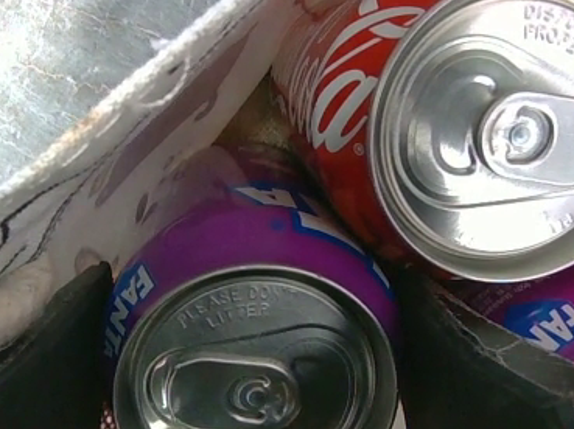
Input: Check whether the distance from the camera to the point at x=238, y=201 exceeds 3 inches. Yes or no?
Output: yes
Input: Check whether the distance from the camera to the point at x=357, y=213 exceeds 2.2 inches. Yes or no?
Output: yes
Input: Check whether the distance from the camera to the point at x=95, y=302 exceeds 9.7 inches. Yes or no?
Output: no
